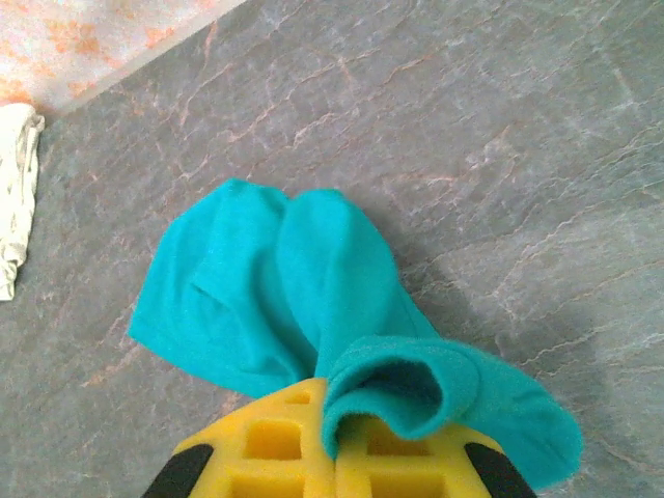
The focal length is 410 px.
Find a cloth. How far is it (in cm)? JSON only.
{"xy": [22, 127], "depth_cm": 48.8}
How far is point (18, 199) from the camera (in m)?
0.472
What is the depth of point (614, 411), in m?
0.191
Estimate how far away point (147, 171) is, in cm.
38.9
